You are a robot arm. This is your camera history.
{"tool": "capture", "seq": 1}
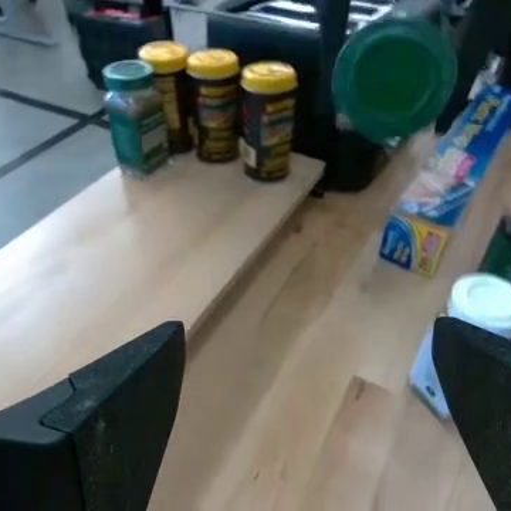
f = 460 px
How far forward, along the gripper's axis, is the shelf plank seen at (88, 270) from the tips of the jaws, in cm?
26.4
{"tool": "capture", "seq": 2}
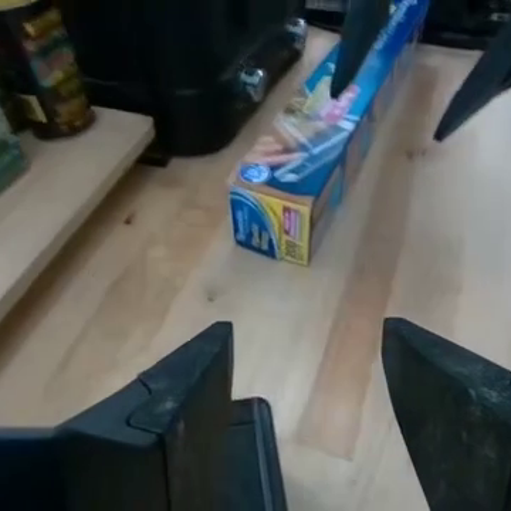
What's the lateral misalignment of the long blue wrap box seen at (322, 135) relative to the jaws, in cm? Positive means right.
3.1
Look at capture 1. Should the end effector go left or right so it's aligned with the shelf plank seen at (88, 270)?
left
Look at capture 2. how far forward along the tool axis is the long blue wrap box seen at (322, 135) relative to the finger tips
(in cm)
23.2
